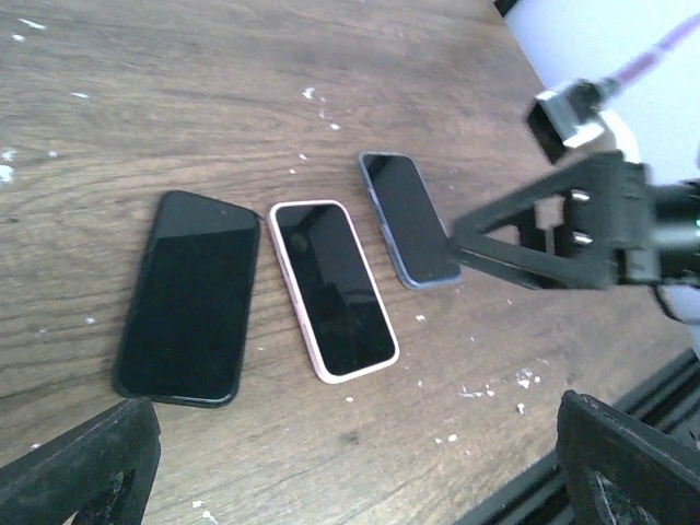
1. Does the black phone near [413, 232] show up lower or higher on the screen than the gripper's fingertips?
higher
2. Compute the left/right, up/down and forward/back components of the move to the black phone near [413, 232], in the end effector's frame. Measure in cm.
5.7 centimetres right, 7.5 centimetres down, 32.2 centimetres forward
